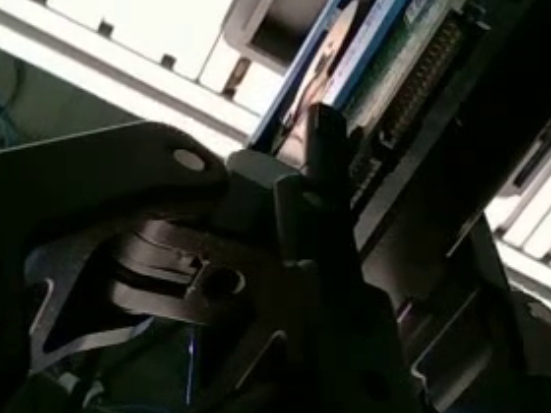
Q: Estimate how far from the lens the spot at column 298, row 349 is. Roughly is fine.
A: The spot at column 298, row 349 sits about 4 inches away.
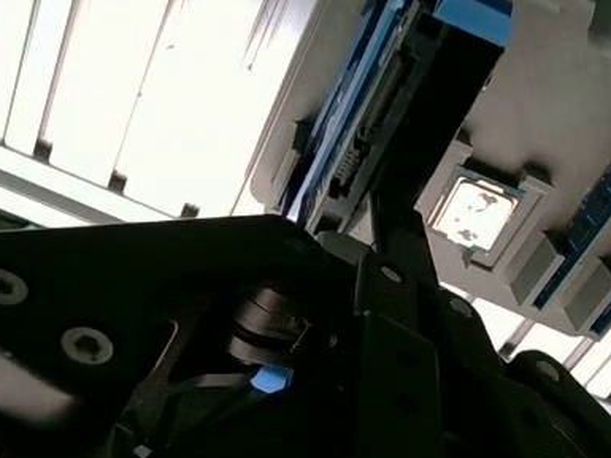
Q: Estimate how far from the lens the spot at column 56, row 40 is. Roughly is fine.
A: The spot at column 56, row 40 sits about 12 inches away.
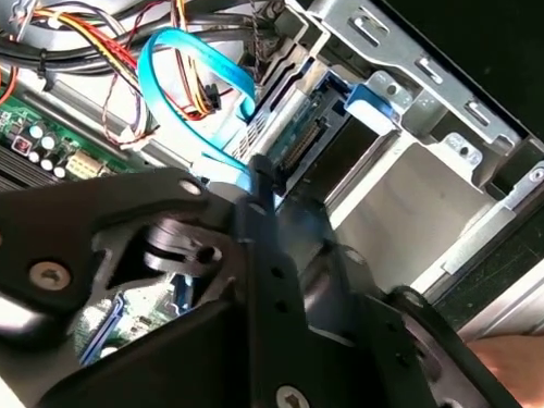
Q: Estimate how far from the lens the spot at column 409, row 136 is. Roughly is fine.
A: The spot at column 409, row 136 sits about 6 inches away.
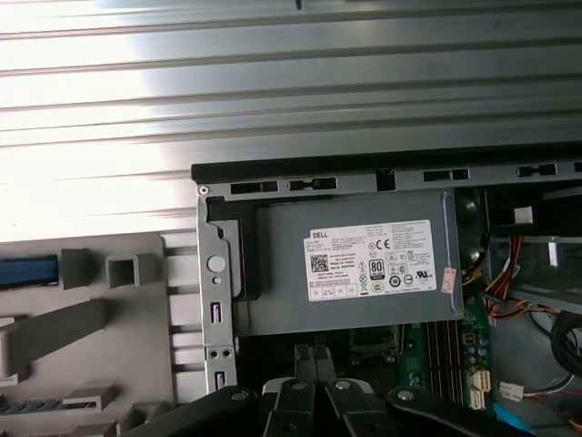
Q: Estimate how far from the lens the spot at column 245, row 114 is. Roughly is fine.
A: The spot at column 245, row 114 sits about 15 inches away.
